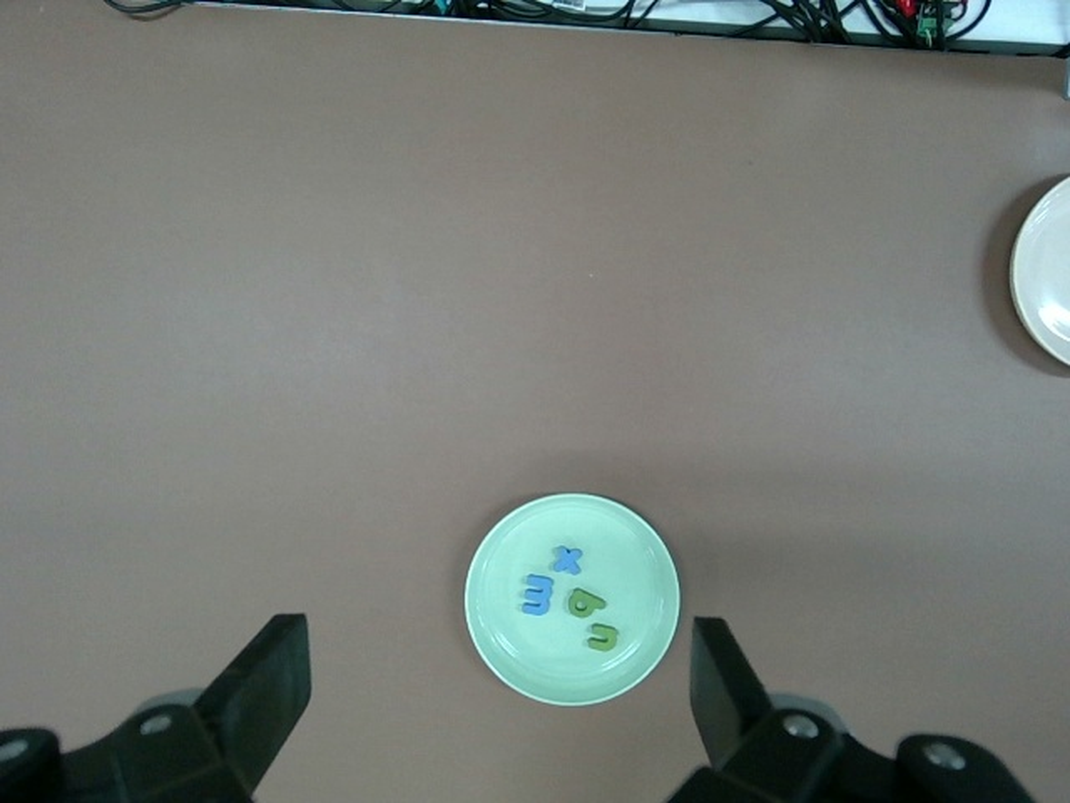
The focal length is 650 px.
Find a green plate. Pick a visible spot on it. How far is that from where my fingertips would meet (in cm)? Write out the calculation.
Where the fingertips would meet: pixel (499, 653), depth ~ 16.4 cm
Green plate: pixel (535, 653), depth ~ 62.5 cm
Forward = object depth - fingertip depth = 62.5 - 16.4 = 46.1 cm
Right of the fingertips ~ 0.6 cm
Down from the fingertips ~ 17.4 cm
Distance = sqrt(forward**2 + right**2 + down**2) = sqrt(46.1**2 + 0.6**2 + 17.4**2) = 49.3 cm
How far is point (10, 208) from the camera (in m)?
0.615
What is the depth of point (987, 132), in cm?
62.2
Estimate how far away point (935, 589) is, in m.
0.630
